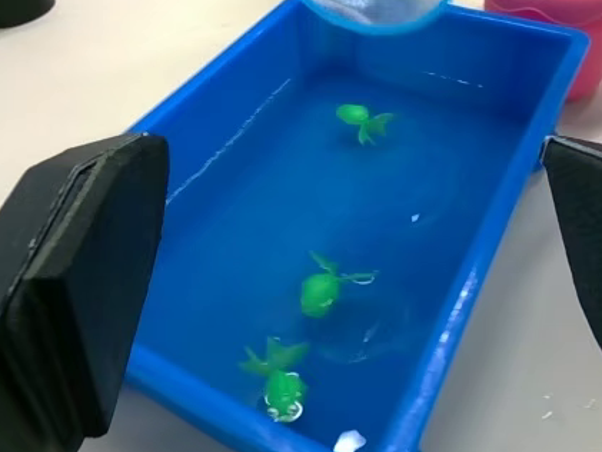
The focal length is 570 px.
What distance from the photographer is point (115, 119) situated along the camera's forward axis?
37.1 centimetres

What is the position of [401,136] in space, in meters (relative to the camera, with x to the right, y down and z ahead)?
(0.062, -0.056, 0.343)

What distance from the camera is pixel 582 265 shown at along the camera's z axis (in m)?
0.086

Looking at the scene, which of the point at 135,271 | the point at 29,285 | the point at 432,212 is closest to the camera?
the point at 29,285

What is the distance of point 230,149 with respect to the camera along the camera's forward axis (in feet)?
1.105

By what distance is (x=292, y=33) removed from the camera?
1.194ft

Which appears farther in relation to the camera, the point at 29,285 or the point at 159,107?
the point at 159,107

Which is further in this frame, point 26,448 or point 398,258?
point 398,258

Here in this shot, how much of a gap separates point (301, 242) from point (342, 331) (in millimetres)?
58

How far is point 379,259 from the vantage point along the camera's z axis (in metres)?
0.278

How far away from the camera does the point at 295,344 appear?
0.250 m

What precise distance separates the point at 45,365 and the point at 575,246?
7.8 cm

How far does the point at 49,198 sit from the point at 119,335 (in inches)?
0.80

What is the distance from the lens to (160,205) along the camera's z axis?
0.093 metres

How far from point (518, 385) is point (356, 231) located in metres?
0.107

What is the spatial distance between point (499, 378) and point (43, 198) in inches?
8.49

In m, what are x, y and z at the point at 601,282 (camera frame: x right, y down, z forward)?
(0.044, 0.008, 0.080)

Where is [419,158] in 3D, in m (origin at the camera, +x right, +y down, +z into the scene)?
(0.070, -0.041, 0.329)

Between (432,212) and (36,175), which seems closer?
(36,175)

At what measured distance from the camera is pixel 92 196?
67mm

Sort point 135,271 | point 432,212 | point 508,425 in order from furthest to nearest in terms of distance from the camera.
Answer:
point 432,212
point 508,425
point 135,271

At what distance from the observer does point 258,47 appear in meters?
0.336

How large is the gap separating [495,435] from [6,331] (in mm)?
210
